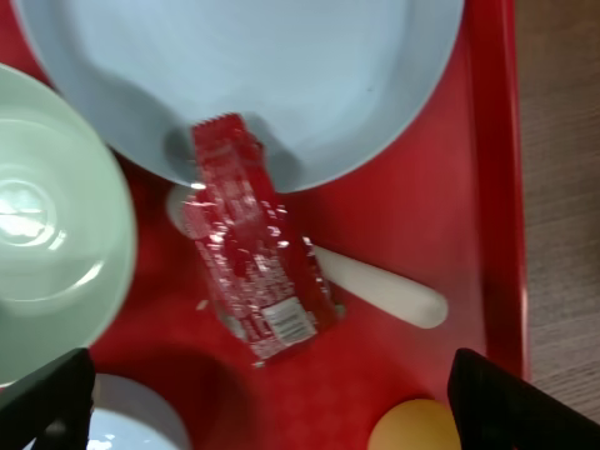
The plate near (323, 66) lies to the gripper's right.
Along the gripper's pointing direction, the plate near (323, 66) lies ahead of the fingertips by 14 cm.
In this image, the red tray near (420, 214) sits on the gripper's right.
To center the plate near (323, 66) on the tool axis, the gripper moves 2 cm right and 6 cm up.
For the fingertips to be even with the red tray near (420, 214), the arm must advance 13 cm.
